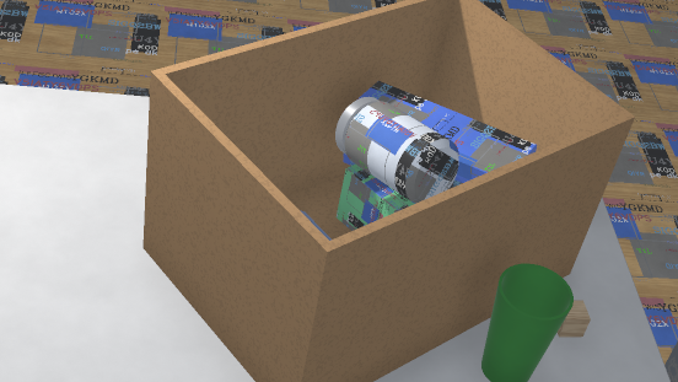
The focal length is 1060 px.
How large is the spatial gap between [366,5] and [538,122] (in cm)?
169.6

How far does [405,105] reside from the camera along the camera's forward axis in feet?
3.608

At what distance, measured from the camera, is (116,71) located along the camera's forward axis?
2.372 m

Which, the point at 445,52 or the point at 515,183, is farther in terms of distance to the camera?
the point at 445,52

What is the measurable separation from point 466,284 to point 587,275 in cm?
22.0

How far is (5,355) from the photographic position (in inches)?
38.14

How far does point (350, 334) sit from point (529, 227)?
0.723 ft

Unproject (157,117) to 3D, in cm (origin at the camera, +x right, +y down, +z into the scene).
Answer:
(-16.3, -6.6, 97.0)

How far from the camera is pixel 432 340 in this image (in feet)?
3.397

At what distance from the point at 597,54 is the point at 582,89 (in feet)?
5.827

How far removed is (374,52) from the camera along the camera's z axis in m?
1.120

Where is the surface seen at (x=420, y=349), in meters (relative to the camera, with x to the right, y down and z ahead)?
(0.080, 0.154, 1.029)

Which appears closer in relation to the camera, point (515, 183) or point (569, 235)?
point (515, 183)

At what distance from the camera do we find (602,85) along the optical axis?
8.667 feet

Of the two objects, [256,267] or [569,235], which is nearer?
[256,267]

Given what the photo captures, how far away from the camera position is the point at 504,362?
998mm

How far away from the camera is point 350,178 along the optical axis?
112.1 cm
